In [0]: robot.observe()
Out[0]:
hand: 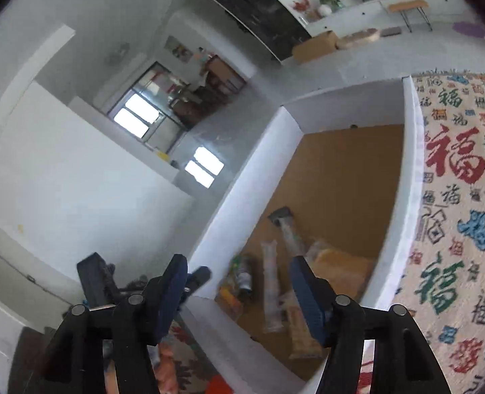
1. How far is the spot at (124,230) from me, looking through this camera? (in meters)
1.75 m
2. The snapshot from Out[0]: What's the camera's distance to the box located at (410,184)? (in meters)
0.14 m
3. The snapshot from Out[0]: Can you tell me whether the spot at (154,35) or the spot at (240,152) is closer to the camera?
The spot at (240,152)
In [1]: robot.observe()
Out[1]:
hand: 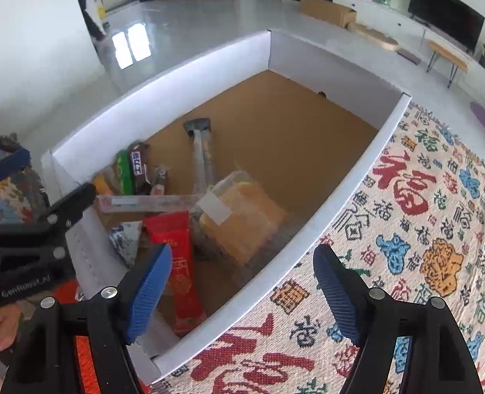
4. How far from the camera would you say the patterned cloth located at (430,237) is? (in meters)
0.26 m
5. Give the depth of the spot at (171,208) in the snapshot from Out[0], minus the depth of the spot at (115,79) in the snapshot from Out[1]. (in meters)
0.48 m
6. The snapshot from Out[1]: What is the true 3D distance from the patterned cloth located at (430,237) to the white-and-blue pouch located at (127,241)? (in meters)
0.42 m
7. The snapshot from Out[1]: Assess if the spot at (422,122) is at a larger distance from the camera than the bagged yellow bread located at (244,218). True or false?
True
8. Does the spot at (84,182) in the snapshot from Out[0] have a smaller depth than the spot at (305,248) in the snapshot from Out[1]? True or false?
False
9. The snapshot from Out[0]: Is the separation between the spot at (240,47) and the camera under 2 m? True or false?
False
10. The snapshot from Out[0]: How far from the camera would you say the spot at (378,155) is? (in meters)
0.29 m
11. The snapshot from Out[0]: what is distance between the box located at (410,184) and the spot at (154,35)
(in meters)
5.40 m
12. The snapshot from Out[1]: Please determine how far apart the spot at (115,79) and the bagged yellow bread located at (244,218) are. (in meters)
1.96 m
